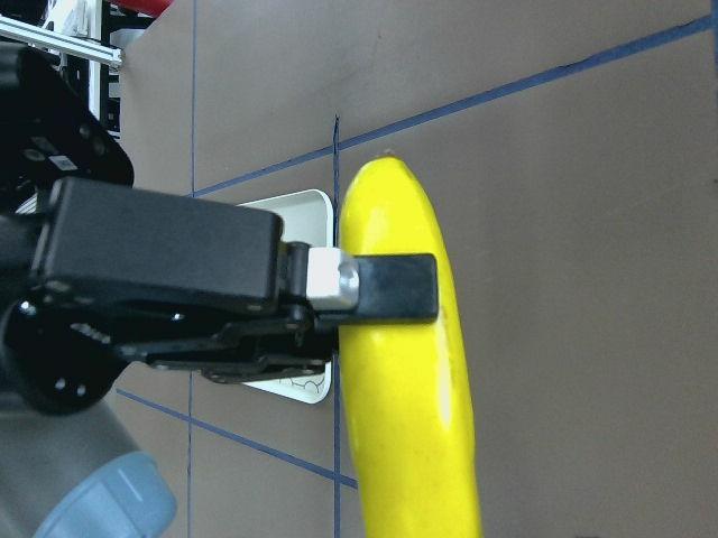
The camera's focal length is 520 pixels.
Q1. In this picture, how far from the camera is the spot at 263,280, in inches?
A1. The camera is 5.2 in from the spot at 263,280.

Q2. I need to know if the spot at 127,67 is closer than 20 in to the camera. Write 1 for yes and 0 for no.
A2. 0

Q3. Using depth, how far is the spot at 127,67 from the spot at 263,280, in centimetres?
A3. 129.3 cm

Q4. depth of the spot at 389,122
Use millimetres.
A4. Depth: 571 mm.

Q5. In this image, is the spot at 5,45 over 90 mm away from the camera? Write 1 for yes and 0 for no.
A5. 1

